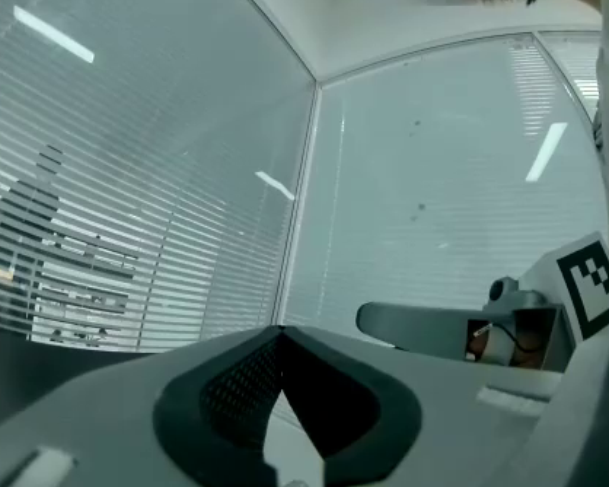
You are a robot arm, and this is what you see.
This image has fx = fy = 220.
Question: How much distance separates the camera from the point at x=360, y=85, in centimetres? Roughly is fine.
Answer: 96cm.

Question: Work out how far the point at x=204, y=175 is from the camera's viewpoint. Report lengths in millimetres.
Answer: 553mm.

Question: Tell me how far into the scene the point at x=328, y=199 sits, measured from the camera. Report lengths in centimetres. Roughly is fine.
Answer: 89cm.

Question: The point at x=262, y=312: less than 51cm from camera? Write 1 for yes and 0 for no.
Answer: 0

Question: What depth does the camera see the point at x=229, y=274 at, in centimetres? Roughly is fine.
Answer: 65cm.

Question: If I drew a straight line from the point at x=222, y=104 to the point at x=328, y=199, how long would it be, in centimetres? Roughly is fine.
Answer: 54cm.

